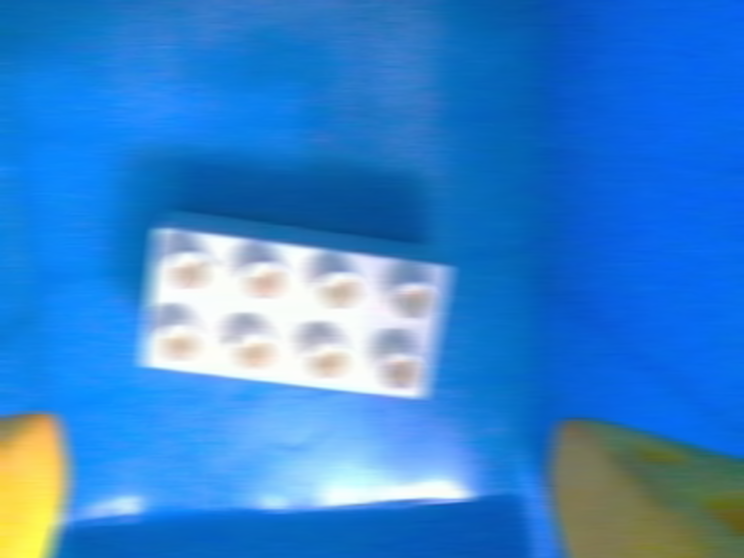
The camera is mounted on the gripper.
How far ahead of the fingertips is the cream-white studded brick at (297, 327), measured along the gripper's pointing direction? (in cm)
about 4.9 centimeters
